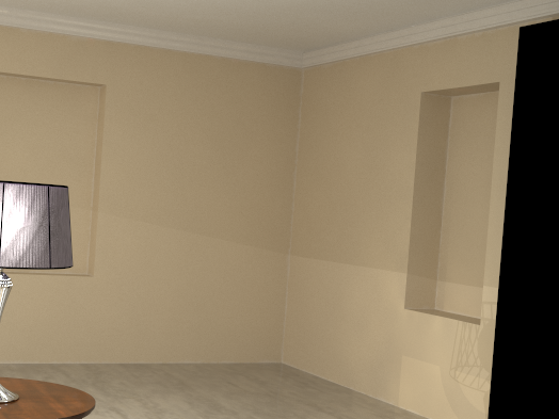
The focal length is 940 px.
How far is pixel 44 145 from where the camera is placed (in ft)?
21.1

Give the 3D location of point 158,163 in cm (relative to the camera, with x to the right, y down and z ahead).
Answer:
(-86, -33, 669)

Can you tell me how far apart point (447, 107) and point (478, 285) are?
114cm

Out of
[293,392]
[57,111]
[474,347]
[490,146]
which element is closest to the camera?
[474,347]

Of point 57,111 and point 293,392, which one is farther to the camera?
point 57,111

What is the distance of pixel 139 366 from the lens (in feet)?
21.5

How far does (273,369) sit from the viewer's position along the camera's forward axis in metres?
6.89

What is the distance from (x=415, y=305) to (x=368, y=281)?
430 millimetres

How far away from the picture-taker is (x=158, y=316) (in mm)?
6725

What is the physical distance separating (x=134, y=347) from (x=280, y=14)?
253 cm

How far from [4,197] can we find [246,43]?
4446 millimetres

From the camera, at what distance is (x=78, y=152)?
21.5ft

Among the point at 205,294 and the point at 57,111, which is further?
the point at 205,294

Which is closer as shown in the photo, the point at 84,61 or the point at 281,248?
the point at 84,61

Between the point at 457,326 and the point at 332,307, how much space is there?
134cm

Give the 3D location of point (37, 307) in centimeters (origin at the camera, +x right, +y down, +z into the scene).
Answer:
(-164, 67, 630)

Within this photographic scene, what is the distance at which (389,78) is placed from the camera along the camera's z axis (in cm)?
621

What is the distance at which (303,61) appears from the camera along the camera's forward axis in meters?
7.16

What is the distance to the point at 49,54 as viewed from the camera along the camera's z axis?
20.6 ft

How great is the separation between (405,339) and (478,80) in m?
1.62

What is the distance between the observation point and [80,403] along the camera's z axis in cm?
292

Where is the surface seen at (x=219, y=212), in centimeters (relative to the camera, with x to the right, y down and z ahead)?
(-44, 2, 693)

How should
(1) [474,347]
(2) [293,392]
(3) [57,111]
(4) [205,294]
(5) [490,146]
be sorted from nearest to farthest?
1. (1) [474,347]
2. (5) [490,146]
3. (2) [293,392]
4. (3) [57,111]
5. (4) [205,294]
